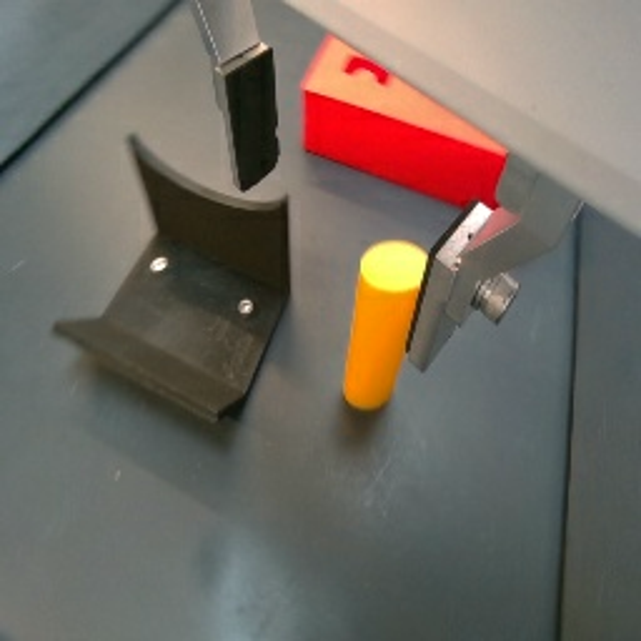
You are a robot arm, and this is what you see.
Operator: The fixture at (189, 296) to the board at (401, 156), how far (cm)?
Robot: About 20 cm.
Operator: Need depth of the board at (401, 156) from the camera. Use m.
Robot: About 0.34 m.
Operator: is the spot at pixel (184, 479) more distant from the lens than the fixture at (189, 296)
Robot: No.
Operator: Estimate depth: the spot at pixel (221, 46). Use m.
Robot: About 0.15 m.
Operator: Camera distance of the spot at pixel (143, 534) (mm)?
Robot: About 229 mm.
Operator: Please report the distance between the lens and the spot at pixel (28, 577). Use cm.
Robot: About 22 cm.
